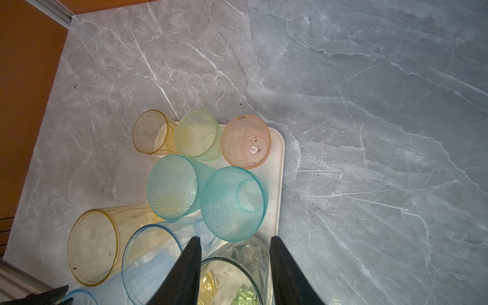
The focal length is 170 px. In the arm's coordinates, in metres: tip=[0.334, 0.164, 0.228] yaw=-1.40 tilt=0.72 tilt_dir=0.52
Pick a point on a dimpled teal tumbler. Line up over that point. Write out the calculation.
Dimpled teal tumbler: pixel (234, 194)
Going straight down, the gripper lands at: (262, 215)
Error right in the image ~ -0.032 m
Error up in the image ~ 0.021 m
Image right, in the arm's axes = (cos(yaw), sin(yaw)) = (cos(-1.40), sin(-1.40)) = (0.170, -0.985)
Image up, in the arm's axes = (-sin(yaw), cos(yaw)) = (0.985, 0.170)
Move = error right * image right + error up * image up = -0.032 * (0.170, -0.985) + 0.021 * (0.985, 0.170) = (0.015, 0.035) m
Goal = tip + move = (0.334, 0.164) + (0.015, 0.035) = (0.349, 0.199) m
Length of the move = sqrt(0.015**2 + 0.035**2) = 0.038 m
Lined up to begin with (within 0.02 m)? 0.038 >= 0.02, so no
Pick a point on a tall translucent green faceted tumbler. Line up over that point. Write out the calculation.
Tall translucent green faceted tumbler: pixel (199, 130)
Going straight down, the gripper lands at: (262, 215)
Error right in the image ~ -0.098 m
Error up in the image ~ 0.107 m
Image right, in the arm's axes = (cos(yaw), sin(yaw)) = (cos(-1.40), sin(-1.40)) = (0.170, -0.985)
Image up, in the arm's axes = (-sin(yaw), cos(yaw)) = (0.985, 0.170)
Move = error right * image right + error up * image up = -0.098 * (0.170, -0.985) + 0.107 * (0.985, 0.170) = (0.089, 0.115) m
Goal = tip + move = (0.334, 0.164) + (0.089, 0.115) = (0.423, 0.279) m
Length of the move = sqrt(0.089**2 + 0.115**2) = 0.145 m
Lined up to begin with (within 0.02 m)? 0.145 >= 0.02, so no
